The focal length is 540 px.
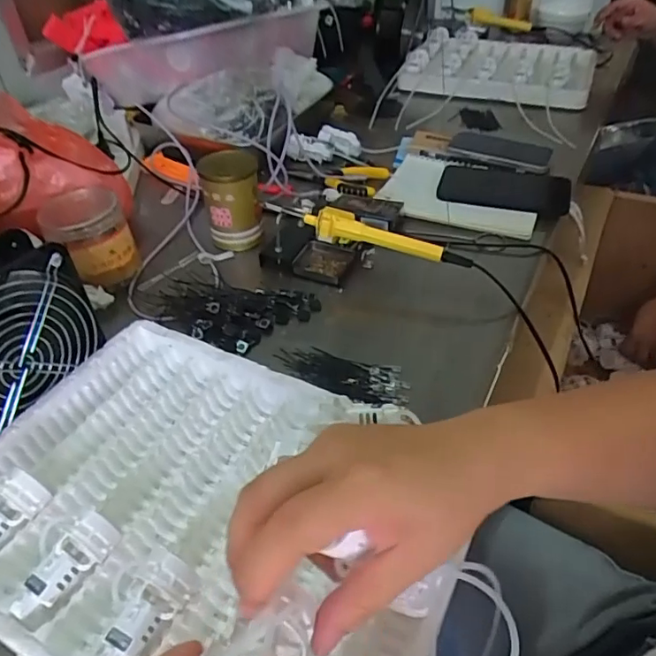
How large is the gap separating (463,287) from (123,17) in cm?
56.0

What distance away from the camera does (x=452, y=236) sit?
0.68m

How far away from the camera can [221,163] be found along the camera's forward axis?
2.146 feet

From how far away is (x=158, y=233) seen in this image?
920 millimetres

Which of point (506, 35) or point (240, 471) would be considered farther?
point (506, 35)

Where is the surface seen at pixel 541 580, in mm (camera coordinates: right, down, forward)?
(176, 208, 447)

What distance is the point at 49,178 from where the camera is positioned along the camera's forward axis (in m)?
0.57

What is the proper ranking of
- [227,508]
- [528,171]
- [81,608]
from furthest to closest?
[528,171] > [227,508] > [81,608]

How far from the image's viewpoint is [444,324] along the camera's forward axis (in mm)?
626

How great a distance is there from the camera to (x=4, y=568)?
361 mm

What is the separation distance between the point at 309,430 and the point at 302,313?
0.672ft

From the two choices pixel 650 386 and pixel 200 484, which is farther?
pixel 200 484

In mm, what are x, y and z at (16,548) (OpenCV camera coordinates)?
(-210, 149, 365)

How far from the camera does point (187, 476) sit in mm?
408

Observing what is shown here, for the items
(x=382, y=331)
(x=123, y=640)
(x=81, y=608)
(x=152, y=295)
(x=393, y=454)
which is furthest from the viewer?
(x=382, y=331)

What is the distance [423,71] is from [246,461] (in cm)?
86.0

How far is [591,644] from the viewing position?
0.40 meters

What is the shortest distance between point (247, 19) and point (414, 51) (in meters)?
0.39

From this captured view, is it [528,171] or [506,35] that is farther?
[506,35]

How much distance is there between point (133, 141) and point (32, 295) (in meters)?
0.49

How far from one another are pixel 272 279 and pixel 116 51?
1.369 ft

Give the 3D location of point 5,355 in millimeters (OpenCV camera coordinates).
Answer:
(-241, 21, 406)

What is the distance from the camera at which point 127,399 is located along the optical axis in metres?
0.47
